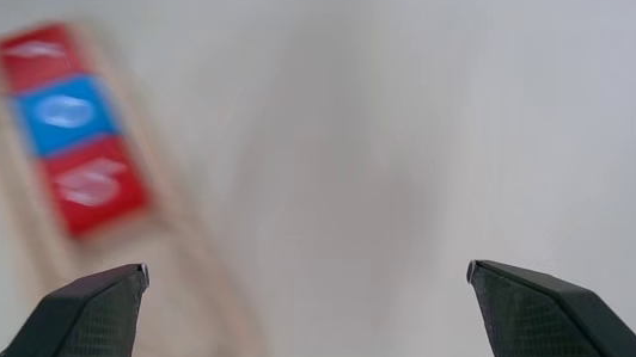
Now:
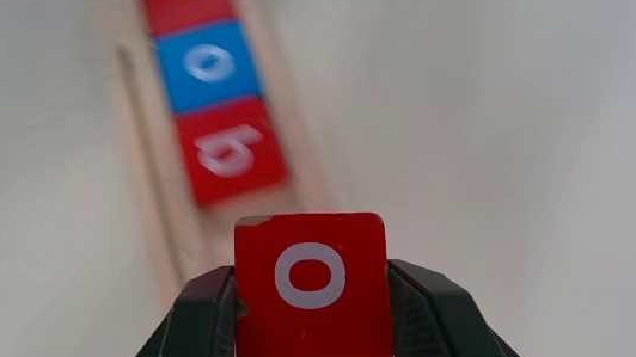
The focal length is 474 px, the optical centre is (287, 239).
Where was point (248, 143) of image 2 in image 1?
[111, 174]
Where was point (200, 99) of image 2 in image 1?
[59, 143]
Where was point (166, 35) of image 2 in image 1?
[22, 93]
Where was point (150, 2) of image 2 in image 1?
[3, 67]
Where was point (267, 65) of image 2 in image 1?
[120, 107]
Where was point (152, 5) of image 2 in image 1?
[6, 69]
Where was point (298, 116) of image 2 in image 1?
[154, 146]
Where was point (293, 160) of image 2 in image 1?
[154, 183]
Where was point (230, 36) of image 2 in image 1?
[83, 87]
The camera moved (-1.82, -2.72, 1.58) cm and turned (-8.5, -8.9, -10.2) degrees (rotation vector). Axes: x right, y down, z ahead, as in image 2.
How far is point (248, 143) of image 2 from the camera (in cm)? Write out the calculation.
In image 1: (111, 174)
Lens distortion: small
With the camera's turn undone = (111, 174) rotated by (8.5, 8.9, 10.2) degrees = (206, 81)
Disparity in y = 81 - 143 = -62 px
Pixels from centre = 81 - 239 = -158 px
Depth = (focal length · move down - pixels from centre · move ahead) / disparity = (474 · (-2.72) - (-158) · 1.58) / (-62) = (-1289.28 - (-249.64)) / (-62) = -1039.64 / (-62) = 16.8 cm
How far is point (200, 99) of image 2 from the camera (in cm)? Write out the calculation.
In image 1: (59, 143)
Lens distortion: small
With the camera's turn undone = (59, 143) rotated by (8.5, 8.9, 10.2) degrees = (162, 42)
Disparity in y = 42 - 99 = -57 px
Pixels from centre = 42 - 239 = -197 px
Depth = (focal length · move down - pixels from centre · move ahead) / disparity = (474 · (-2.72) - (-197) · 1.58) / (-57) = (-1289.28 - (-311.26)) / (-57) = -978.02 / (-57) = 17.2 cm
